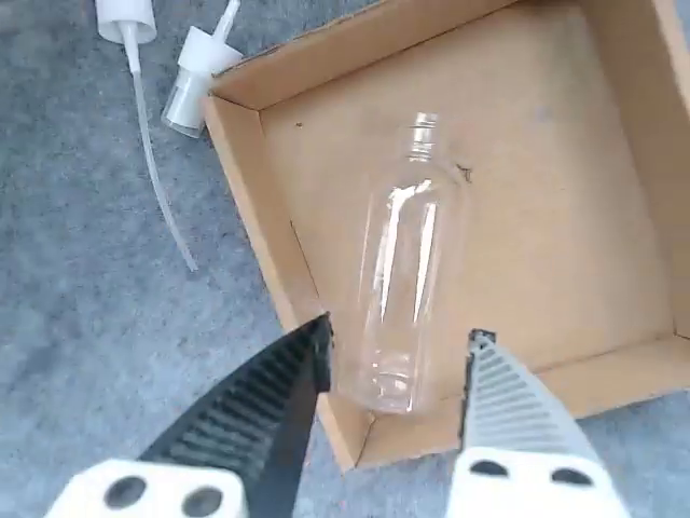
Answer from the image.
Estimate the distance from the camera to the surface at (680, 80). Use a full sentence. From the viewpoint of this photo, the surface at (680, 80) is 15.9 centimetres away.
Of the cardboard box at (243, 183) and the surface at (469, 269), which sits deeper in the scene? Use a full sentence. Given the cardboard box at (243, 183) and the surface at (469, 269), the farther one from the lens is the surface at (469, 269).
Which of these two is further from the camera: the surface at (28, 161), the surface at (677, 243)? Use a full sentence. Measured from the camera, the farther of the surface at (28, 161) and the surface at (677, 243) is the surface at (28, 161).
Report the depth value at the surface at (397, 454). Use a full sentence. The z-distance from the camera to the surface at (397, 454) is 18.7 centimetres.
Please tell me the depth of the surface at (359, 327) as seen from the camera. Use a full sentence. As far as I can tell, the surface at (359, 327) is 21.5 centimetres from the camera.
